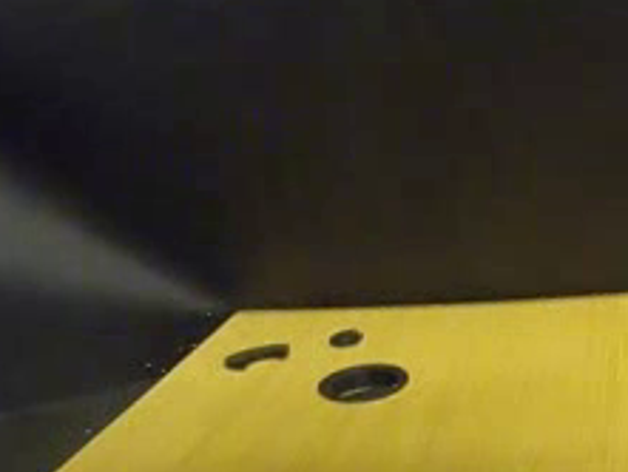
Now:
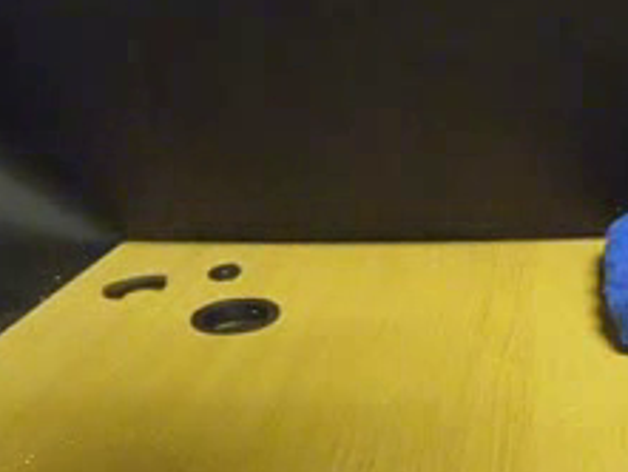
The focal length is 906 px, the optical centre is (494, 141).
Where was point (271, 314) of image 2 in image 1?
[400, 379]
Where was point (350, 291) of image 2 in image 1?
[480, 352]
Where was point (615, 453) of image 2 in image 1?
out of view
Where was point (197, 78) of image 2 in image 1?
[313, 145]
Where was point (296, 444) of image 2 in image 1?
out of view
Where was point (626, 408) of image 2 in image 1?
out of view
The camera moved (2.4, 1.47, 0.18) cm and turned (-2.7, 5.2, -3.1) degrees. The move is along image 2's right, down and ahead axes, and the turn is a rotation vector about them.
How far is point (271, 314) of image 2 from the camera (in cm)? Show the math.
Same point in image 1: (400, 379)
Lens distortion: too large to triangulate
Depth by eye ≈ 54.3 cm
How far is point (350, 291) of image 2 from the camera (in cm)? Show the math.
Same point in image 1: (480, 352)
Lens distortion: too large to triangulate
Depth by eye ≈ 57.8 cm
